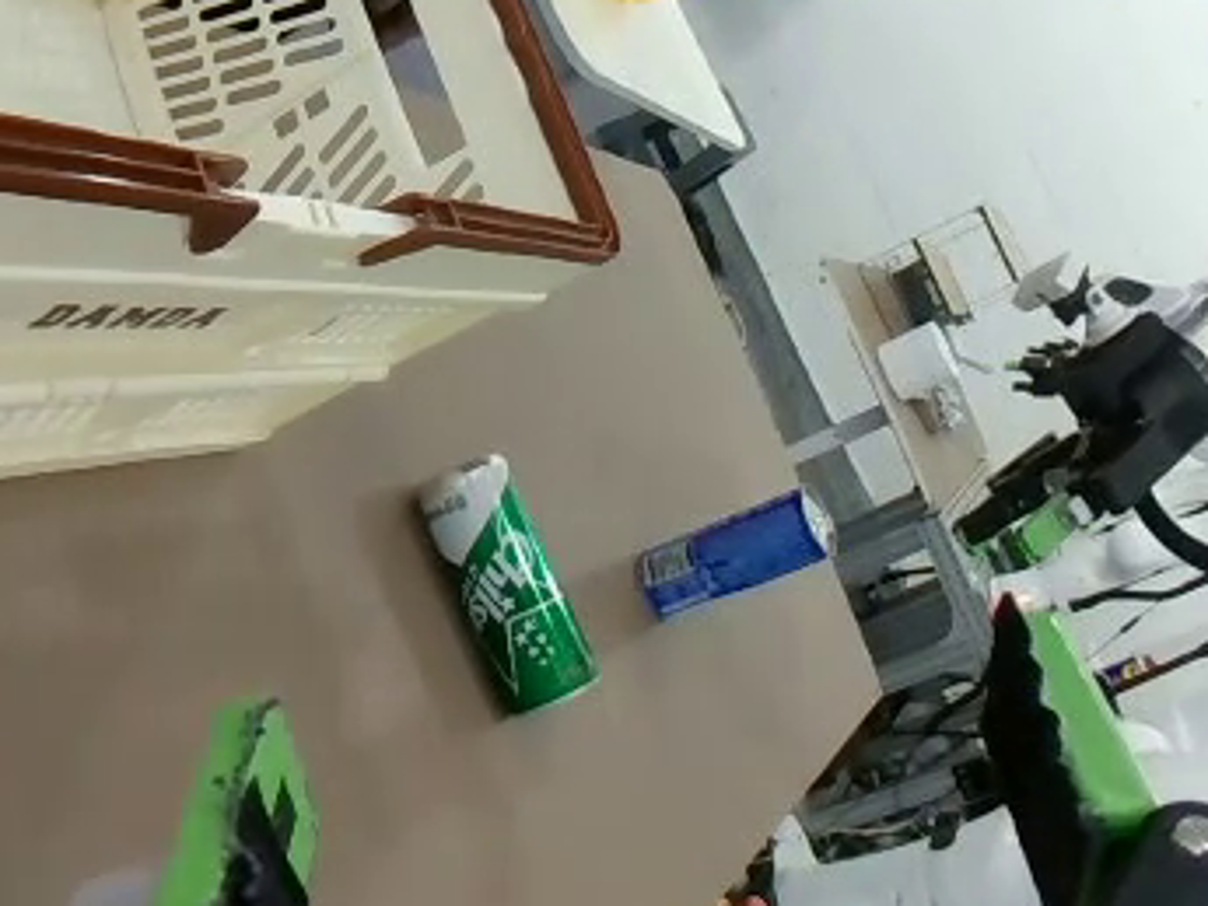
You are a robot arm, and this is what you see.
Q1. To touch the blue can at pixel [779, 536] and then the green can at pixel [523, 624], should the gripper travel to the left or right?
A1. left

Q2. In the image, which direction should the green can at pixel [523, 624] be nudged to increase its distance from the blue can at pixel [779, 536], right or left?
A2. left

